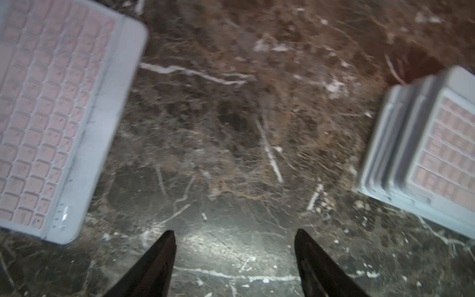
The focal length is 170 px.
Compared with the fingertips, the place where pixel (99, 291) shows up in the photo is lower.
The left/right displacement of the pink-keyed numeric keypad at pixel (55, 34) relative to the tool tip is 20 cm to the left.
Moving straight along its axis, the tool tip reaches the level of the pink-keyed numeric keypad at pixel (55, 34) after 15 cm.
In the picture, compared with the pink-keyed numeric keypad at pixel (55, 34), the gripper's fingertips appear lower.
